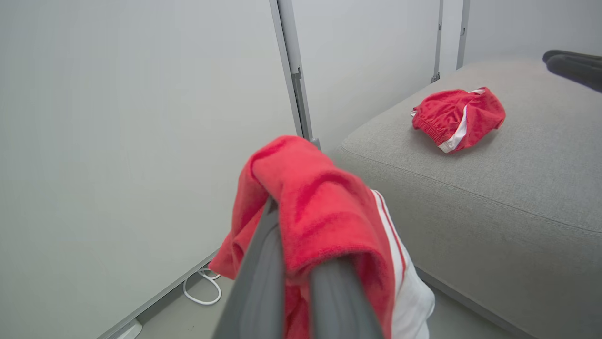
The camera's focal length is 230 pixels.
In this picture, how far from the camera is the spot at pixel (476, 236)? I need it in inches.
14.9 in

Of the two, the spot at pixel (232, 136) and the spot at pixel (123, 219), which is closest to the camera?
The spot at pixel (123, 219)

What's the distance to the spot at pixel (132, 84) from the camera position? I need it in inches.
18.7 in

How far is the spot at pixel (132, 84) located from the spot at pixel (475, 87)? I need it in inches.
34.8 in

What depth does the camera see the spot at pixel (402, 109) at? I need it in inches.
26.4 in

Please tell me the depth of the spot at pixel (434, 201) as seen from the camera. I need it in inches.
16.5 in

